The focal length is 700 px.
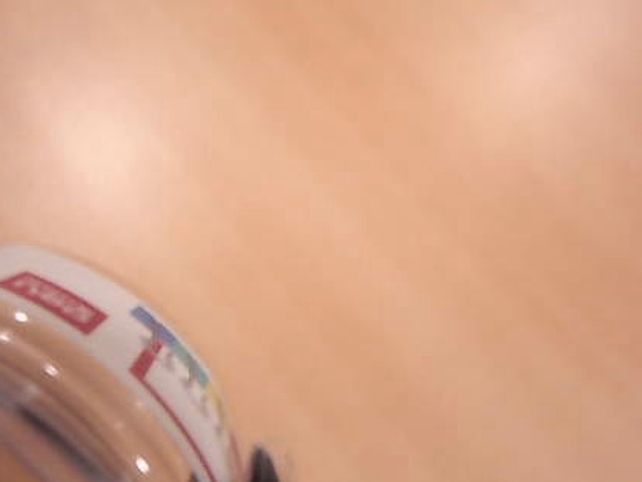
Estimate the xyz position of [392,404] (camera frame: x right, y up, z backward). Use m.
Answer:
(0.030, -0.068, -0.298)

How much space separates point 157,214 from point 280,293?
67 millimetres

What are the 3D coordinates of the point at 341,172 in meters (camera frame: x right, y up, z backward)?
(0.010, 0.034, -0.350)

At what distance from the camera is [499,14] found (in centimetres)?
43.3

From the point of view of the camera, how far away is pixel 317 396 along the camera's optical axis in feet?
0.961

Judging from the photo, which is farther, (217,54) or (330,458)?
(217,54)

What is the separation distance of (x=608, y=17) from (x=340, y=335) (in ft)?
0.971

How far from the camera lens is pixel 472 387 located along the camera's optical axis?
31.0 centimetres

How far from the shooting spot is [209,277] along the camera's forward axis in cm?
30.8

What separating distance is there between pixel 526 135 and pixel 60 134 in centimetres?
24.5

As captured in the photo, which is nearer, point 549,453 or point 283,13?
point 549,453

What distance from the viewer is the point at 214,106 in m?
0.353

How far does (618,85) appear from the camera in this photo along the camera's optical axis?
0.424 metres

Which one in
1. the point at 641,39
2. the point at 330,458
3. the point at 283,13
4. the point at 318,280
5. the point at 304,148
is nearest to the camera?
the point at 330,458

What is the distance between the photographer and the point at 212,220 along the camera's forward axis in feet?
1.055

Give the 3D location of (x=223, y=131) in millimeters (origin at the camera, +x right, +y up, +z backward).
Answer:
(-49, 55, -347)

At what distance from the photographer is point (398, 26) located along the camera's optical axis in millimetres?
410

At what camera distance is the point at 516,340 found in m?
0.325

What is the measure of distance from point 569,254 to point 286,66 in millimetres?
176

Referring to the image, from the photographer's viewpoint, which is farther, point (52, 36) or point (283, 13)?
point (283, 13)

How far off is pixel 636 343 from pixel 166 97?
0.841 ft

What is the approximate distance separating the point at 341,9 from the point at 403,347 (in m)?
0.208

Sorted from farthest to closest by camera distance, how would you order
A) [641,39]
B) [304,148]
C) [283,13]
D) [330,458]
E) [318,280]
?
[641,39]
[283,13]
[304,148]
[318,280]
[330,458]
